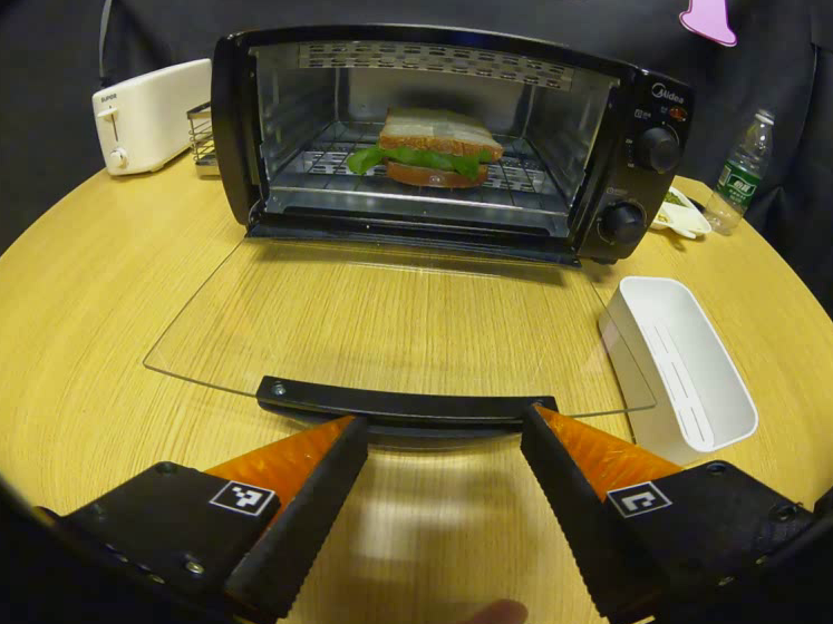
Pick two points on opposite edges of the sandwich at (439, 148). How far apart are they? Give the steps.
Physical size: about 10.1 cm
Endpoints: (376, 142), (501, 155)
Size in the image = sqrt((501 - 376)^2 + (155 - 142)^2) = 126 px
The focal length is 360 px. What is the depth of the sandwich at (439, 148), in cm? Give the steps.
Distance = focal length * physical size / size in the image = 360 * 10.1 / 126 = 28.9 cm
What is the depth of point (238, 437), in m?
0.148
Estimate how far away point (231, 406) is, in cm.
16.1
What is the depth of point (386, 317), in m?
0.234
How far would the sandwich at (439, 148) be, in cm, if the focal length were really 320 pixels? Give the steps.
Distance = focal length * physical size / size in the image = 320 * 10.1 / 126 = 25.7 cm
